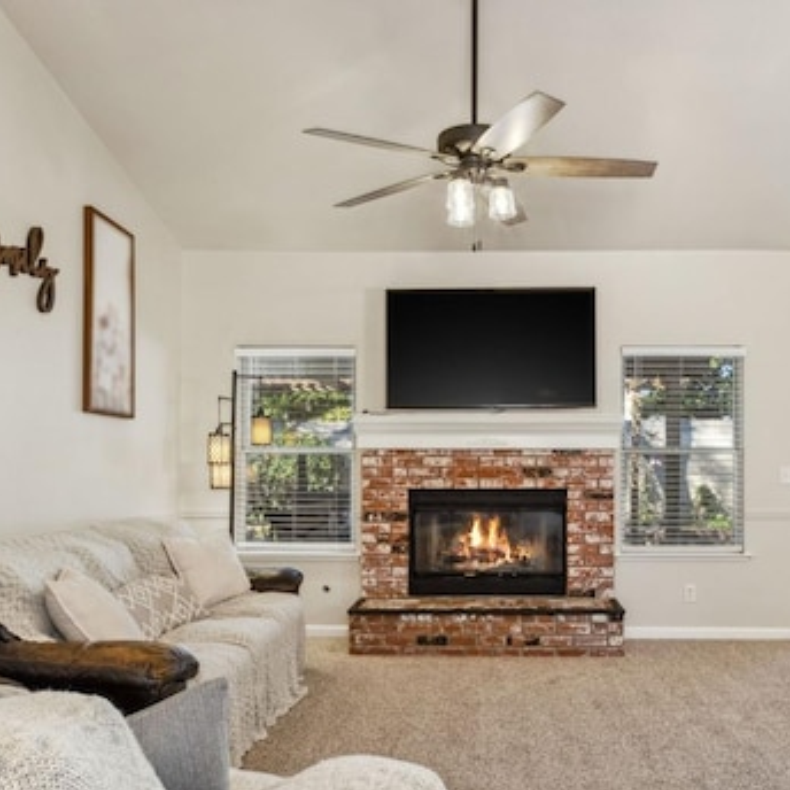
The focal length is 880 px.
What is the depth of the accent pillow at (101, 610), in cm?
331.8
